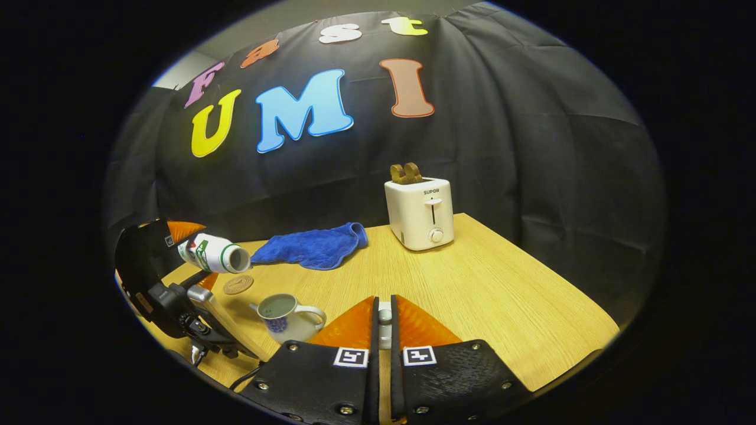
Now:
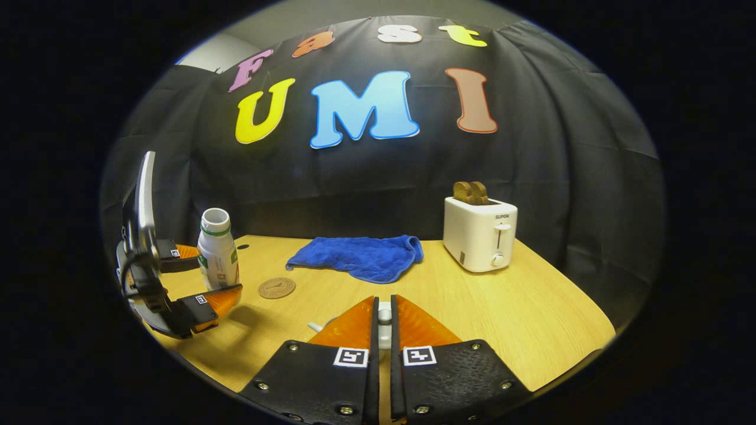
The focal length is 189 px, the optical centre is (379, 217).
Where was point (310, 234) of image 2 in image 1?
[267, 234]
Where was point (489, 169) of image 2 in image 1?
[430, 151]
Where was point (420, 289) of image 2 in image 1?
[362, 272]
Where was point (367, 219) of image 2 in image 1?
[316, 213]
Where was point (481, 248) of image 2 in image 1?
[416, 226]
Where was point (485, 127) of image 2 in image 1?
[421, 111]
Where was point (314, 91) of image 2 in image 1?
[258, 99]
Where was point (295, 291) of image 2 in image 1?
[253, 285]
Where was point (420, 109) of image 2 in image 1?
[355, 102]
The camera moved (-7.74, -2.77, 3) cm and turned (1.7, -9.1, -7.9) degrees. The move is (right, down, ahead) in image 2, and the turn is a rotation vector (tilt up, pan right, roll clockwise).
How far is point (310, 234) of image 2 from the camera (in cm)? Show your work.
Match in image 1: (267, 234)
Lens distortion: too large to triangulate
Depth by eye ≈ 70.3 cm
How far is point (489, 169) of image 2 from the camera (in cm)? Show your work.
Match in image 1: (430, 151)
Lens distortion: too large to triangulate
Depth by eye ≈ 55.7 cm
